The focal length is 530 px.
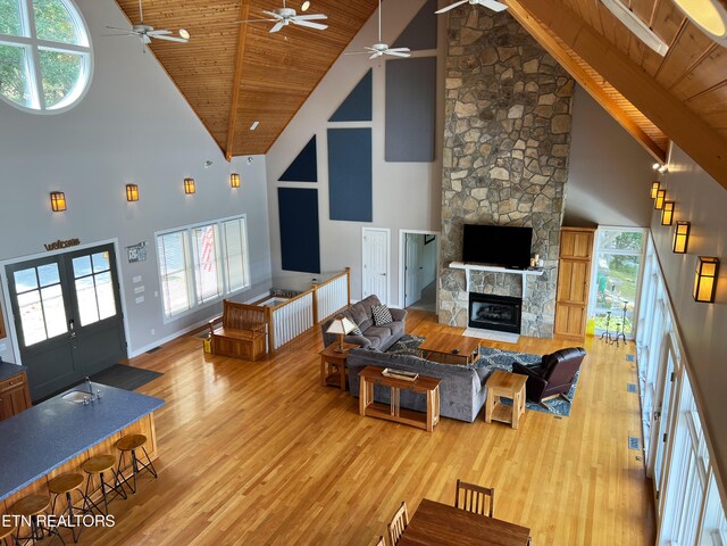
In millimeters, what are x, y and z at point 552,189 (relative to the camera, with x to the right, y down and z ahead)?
(3597, -1588, 10031)

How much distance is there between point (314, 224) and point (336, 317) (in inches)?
189

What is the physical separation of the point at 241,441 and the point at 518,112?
7.56 m

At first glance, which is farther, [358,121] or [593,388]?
[358,121]

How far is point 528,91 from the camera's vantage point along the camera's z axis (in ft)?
32.2

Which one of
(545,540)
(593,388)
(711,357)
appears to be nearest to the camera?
(711,357)

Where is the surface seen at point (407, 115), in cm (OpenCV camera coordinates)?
(94, -338, 1132)

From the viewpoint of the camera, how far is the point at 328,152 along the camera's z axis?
12344 millimetres

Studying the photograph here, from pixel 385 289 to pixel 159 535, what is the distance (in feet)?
26.0

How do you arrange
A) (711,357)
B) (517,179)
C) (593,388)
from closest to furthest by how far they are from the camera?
1. (711,357)
2. (593,388)
3. (517,179)

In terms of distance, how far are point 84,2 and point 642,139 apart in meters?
8.87

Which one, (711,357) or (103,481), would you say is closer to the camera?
(711,357)

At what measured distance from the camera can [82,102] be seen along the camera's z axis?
8.55 m

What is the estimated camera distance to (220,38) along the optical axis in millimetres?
8867

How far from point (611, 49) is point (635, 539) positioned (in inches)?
190

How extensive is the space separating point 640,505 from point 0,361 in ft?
28.1

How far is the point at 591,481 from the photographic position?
20.5 ft

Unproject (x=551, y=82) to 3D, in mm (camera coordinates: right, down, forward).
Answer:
(3425, -3466, 9609)

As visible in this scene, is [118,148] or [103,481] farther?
[118,148]

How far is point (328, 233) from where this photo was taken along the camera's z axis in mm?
12859

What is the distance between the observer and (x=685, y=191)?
5.31m

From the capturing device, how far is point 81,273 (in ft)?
29.2

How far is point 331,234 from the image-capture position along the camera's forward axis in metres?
12.8
